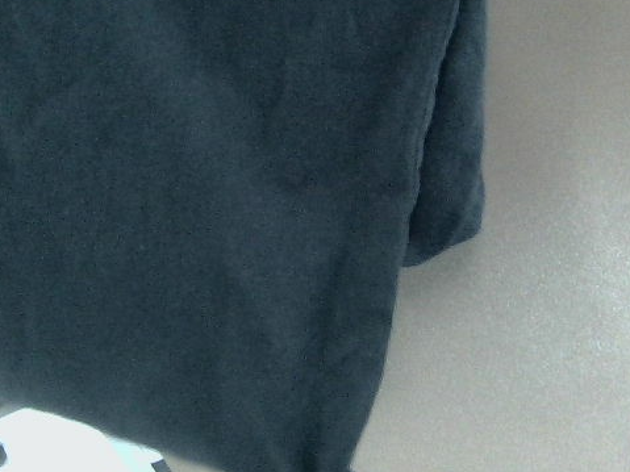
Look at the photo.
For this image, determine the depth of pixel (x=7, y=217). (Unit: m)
Roughly 0.205 m from the viewpoint.
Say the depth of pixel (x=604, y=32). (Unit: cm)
Estimated at 18.8 cm.
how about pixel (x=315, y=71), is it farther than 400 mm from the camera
No
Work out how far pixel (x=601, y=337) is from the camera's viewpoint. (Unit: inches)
8.4 in from the camera.
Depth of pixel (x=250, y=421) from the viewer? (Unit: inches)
I'd say 7.6 in.
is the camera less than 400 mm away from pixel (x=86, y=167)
Yes
